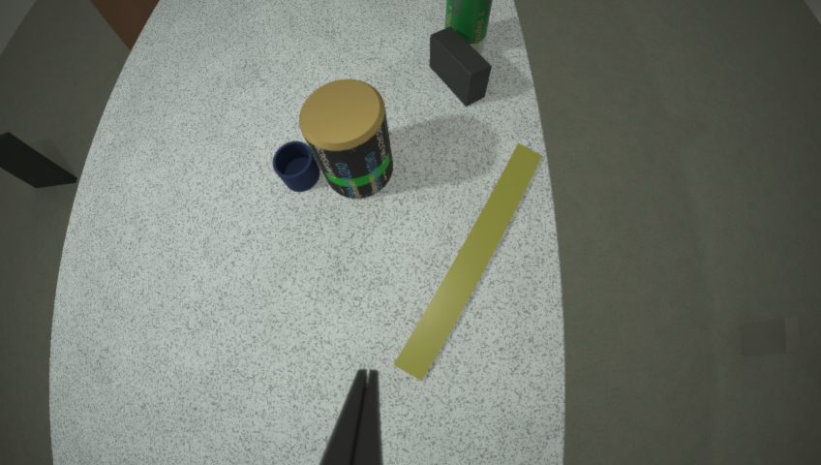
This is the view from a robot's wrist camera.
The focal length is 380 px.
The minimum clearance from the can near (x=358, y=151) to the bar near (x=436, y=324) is 99 millimetres.
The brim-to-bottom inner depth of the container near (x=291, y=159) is 30 millimetres.
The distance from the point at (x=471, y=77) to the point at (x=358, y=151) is 161 millimetres.
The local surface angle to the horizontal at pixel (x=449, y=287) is 0°.
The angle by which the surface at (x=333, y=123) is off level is 0°.
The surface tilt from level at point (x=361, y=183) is 90°.
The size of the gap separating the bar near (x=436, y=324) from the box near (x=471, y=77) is 73 millimetres.
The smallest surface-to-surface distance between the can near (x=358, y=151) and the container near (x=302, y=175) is 6 millimetres.
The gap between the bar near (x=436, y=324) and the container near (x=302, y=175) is 169 millimetres.
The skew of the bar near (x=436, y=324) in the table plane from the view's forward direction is 35°.
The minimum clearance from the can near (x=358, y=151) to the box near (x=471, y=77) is 107 millimetres.
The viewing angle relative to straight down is 17°.
